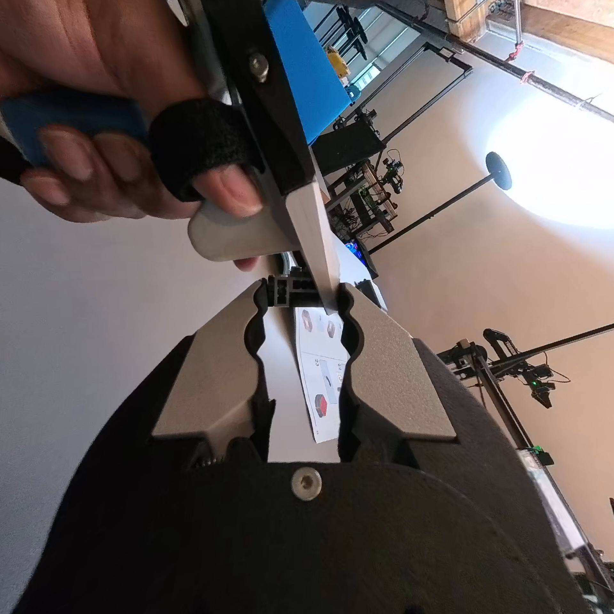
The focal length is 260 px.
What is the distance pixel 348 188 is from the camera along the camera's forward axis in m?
2.675

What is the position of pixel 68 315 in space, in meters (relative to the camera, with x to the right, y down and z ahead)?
(-0.133, 0.005, 0.143)

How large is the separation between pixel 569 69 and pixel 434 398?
14.744 feet

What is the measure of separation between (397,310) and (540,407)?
144.7 centimetres

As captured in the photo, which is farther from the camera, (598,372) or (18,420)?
(598,372)

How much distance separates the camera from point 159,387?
7.3 cm

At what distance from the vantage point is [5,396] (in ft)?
0.366

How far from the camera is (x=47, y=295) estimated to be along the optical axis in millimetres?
140

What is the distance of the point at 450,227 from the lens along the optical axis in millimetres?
2925

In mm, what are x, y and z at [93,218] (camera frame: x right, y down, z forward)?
(-101, -42, 122)

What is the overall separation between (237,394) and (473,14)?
18.455 ft

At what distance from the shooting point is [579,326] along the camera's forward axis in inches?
79.61

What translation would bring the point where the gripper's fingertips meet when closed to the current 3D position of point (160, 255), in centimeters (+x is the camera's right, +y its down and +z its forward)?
(-11.9, -2.8, 5.8)

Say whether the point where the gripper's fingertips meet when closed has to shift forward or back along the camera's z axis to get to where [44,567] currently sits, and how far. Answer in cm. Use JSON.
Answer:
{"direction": "back", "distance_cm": 11.0}

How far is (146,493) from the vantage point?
0.052 m

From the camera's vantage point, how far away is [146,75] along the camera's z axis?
0.084 m

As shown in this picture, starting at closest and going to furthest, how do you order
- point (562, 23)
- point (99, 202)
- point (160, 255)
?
1. point (99, 202)
2. point (160, 255)
3. point (562, 23)

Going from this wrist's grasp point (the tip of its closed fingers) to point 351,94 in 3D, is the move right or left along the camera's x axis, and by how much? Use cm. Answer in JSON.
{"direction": "right", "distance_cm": 19.4}

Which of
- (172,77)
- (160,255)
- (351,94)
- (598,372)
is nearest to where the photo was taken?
(172,77)

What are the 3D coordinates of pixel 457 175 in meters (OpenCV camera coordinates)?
(1.797, -1.568, 3.077)

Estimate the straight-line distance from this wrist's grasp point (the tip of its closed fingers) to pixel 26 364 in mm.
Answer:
141

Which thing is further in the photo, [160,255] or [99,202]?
[160,255]

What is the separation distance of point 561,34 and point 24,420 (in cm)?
483.5

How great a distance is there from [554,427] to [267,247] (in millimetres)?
2725

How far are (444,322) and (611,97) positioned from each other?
2.460 m

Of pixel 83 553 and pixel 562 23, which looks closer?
pixel 83 553

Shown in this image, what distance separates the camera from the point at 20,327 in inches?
4.93
